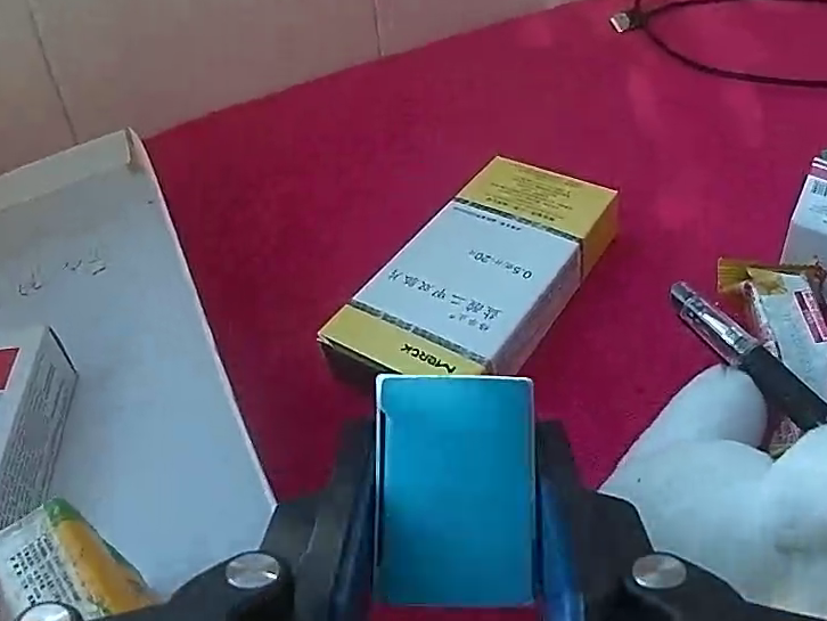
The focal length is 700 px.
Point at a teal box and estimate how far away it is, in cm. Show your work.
Location: (453, 485)
Opposite edges: (382, 488), (534, 488)
Span in pixels = 534 - 382 = 152 px
Real span: about 2.4 cm
Depth = focal length * real span / span in pixels = 700 * 2.4 / 152 = 11.1 cm
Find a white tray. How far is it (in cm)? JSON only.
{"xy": [188, 348], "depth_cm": 25.0}
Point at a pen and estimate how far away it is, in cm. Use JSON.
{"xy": [746, 354], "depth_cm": 19.2}
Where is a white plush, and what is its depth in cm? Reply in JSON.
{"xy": [793, 485], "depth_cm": 13.1}
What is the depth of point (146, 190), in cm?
31.7
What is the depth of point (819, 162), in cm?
25.7
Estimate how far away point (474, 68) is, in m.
0.410
